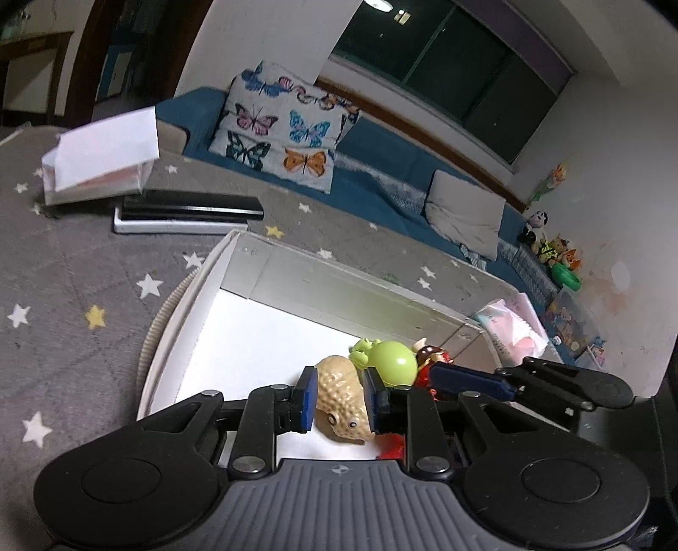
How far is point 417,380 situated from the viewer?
10.93 inches

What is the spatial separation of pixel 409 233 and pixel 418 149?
0.609 metres

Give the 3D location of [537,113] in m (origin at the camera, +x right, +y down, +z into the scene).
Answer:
(1.889, -1.778, 2.196)

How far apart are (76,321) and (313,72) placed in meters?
1.856

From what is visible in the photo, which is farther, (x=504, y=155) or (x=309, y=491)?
(x=504, y=155)

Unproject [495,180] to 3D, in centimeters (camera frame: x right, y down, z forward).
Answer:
(132.2, -101.5, 234.3)

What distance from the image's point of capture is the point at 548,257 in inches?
78.05

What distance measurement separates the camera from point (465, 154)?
2317mm

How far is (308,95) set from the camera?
4.324 feet

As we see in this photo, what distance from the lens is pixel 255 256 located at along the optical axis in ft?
0.845

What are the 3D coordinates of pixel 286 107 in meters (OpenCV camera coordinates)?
(-0.261, -0.900, 1.274)

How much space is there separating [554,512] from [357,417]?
0.181 metres

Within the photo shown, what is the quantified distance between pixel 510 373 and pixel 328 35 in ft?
6.290

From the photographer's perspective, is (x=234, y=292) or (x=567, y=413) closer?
(x=567, y=413)

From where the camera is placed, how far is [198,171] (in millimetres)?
416

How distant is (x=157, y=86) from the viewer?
7.360 ft

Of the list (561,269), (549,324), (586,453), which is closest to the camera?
(586,453)

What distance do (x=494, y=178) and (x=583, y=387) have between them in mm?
2759

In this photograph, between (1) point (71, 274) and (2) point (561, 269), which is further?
(2) point (561, 269)

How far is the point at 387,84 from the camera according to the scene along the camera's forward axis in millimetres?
1911

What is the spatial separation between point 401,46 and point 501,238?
171.6cm

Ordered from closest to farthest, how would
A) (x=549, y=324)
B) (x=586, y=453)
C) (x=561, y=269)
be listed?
1. (x=586, y=453)
2. (x=549, y=324)
3. (x=561, y=269)

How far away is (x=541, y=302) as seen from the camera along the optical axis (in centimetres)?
183.1
